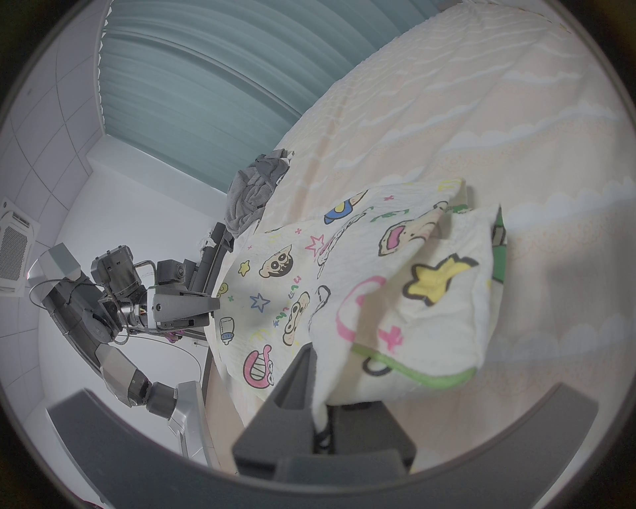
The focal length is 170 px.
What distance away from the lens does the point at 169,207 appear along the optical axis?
5.946 feet

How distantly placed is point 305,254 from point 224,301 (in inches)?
5.72

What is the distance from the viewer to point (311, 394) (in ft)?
0.214

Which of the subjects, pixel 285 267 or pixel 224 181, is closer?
pixel 285 267

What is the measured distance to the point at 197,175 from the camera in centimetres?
196.5

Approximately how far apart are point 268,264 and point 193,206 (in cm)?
249.7

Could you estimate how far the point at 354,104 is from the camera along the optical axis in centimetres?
33.1

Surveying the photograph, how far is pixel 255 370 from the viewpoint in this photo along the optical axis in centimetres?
18.7

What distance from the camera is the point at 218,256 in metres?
2.127

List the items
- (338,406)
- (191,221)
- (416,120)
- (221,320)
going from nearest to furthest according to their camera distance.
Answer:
(338,406)
(416,120)
(221,320)
(191,221)

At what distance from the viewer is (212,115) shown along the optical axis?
1155 mm

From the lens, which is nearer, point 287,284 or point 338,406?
point 338,406

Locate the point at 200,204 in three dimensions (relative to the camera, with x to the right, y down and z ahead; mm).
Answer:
(-1634, -722, 2063)

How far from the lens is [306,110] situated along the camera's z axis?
1.131 metres

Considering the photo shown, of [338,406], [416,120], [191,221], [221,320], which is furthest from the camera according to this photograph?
[191,221]

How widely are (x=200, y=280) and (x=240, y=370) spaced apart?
2.248 m

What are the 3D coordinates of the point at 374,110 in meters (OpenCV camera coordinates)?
(0.102, -0.262, 0.241)

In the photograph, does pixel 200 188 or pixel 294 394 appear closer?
pixel 294 394

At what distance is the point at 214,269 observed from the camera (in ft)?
6.767

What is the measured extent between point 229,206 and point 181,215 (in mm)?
2081

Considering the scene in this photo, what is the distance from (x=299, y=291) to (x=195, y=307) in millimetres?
126

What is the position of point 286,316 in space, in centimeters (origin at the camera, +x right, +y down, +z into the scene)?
(-3.9, 7.8, 21.2)

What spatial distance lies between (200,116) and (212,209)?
1.282m
